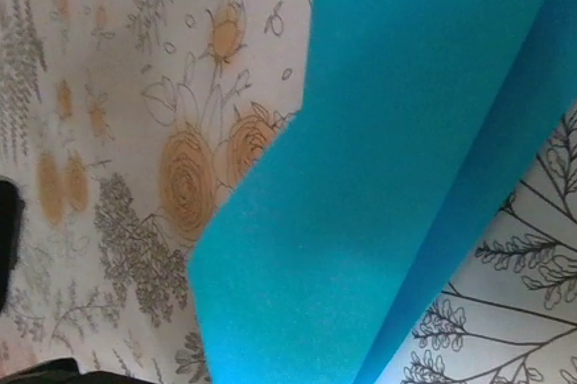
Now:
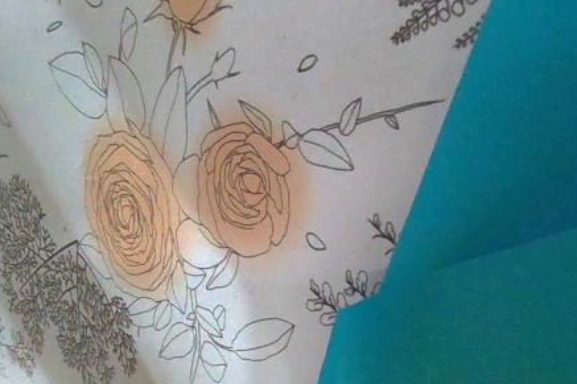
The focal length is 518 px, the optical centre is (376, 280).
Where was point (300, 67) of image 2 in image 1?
[283, 77]
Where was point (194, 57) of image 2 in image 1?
[226, 78]
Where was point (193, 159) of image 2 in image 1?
[225, 143]
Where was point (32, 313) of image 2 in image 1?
[119, 276]
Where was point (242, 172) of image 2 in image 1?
[252, 147]
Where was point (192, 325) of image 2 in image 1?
hidden
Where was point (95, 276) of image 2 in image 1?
[163, 237]
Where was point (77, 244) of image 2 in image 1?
[152, 216]
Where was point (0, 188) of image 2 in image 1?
[104, 184]
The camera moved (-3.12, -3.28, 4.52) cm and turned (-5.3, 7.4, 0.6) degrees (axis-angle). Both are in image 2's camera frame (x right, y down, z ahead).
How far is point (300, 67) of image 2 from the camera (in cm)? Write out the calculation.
Same point in image 1: (283, 77)
Lens distortion: small
Without the rotation = (283, 77) rotated by (5.3, -7.4, -0.6) degrees = (204, 13)
Parallax in x = 204 - 300 = -96 px
Pixels from centre = 204 - 376 = -172 px
Depth = (focal length * move right - pixels from centre * move ahead) / parallax = (518 * (-3.12) - (-172) * 4.52) / (-96) = (-1616.16 - (-777.44)) / (-96) = -838.72 / (-96) = 8.7 cm
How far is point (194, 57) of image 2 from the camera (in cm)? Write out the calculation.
Same point in image 1: (226, 78)
Lens distortion: small
Without the rotation = (226, 78) rotated by (5.3, -7.4, -0.6) degrees = (139, 11)
Parallax in x = 139 - 194 = -55 px
Pixels from centre = 139 - 376 = -237 px
Depth = (focal length * move right - pixels from centre * move ahead) / parallax = (518 * (-3.12) - (-237) * 4.52) / (-55) = (-1616.16 - (-1071.24)) / (-55) = -544.92 / (-55) = 9.9 cm
